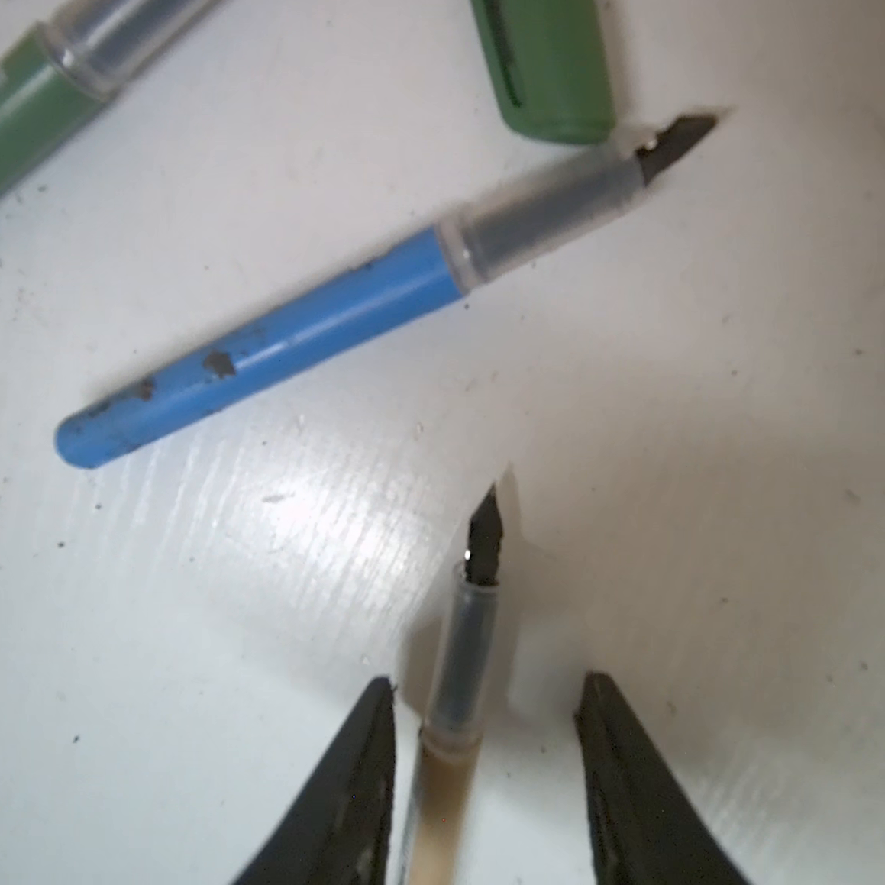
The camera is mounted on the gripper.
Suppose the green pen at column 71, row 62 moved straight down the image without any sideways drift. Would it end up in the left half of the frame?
yes
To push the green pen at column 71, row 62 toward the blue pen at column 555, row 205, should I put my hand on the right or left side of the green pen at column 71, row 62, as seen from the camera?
left
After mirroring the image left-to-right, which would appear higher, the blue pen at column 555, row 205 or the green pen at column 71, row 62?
the green pen
